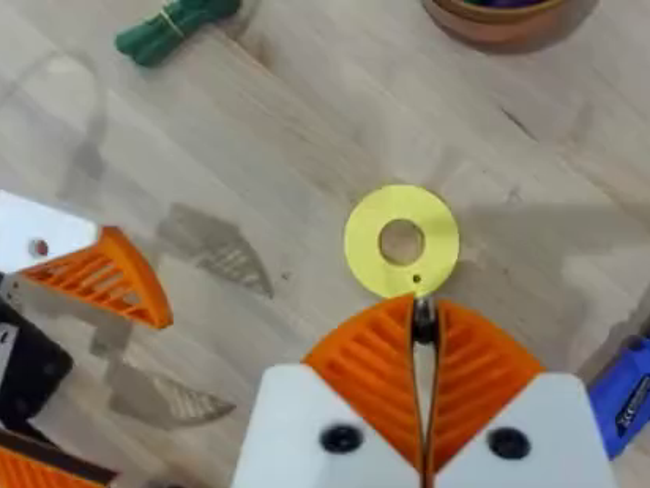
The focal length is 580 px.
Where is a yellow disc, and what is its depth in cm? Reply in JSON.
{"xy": [398, 202], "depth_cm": 44.0}
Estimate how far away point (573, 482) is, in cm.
11.8
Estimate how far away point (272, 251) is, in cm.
46.4
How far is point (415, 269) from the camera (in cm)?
44.5
